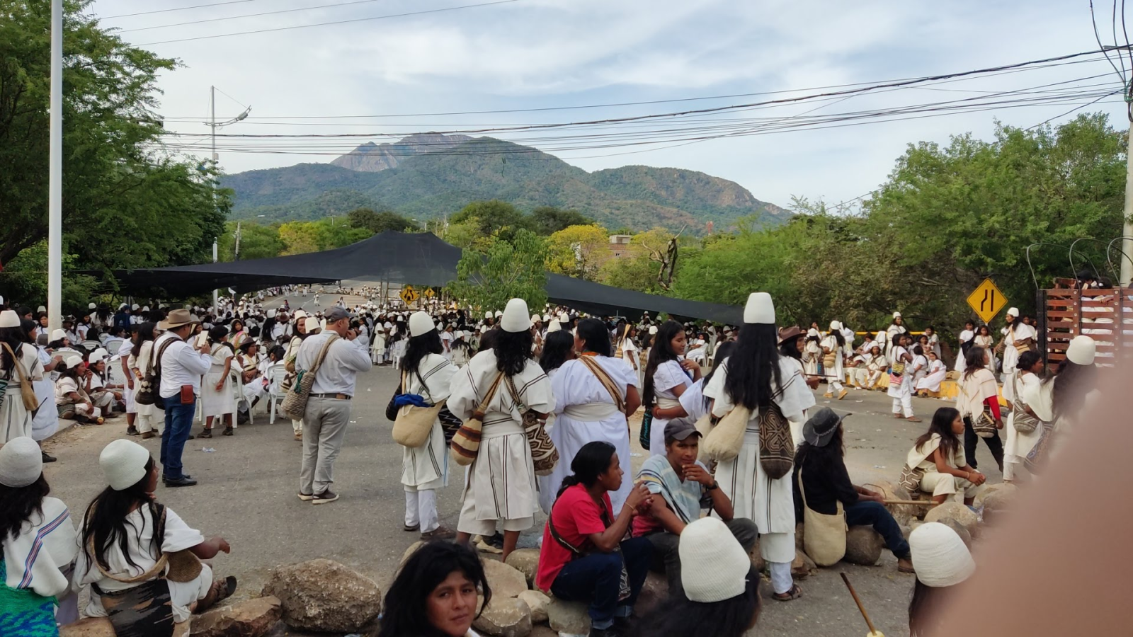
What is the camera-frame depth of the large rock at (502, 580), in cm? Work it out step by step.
Edges: (481, 558), (528, 588)
Physical size across the view: about 33.9 cm
Apparent size = sqrt((528 - 481)^2 + (588 - 558)^2) = 56 px
Focal length: about 780 px
Distance from the camera = focal length * physical size / apparent size = 780 * 33.9 / 56 = 472.2 cm
